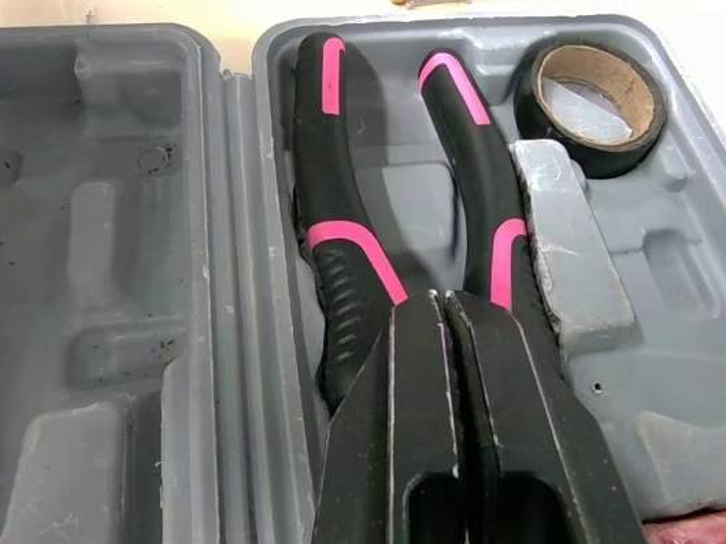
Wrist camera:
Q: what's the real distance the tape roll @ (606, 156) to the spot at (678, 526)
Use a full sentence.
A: A string stretched from the tape roll @ (606, 156) to the spot at (678, 526) would measure 3.4 inches.
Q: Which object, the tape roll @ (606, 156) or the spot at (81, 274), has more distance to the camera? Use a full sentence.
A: Measured from the camera, the farther of the tape roll @ (606, 156) and the spot at (81, 274) is the tape roll @ (606, 156).
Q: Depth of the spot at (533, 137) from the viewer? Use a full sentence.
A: The camera is separated from the spot at (533, 137) by 5.5 inches.
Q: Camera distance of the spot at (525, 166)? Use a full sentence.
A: The picture puts the spot at (525, 166) at a depth of 5.0 inches.
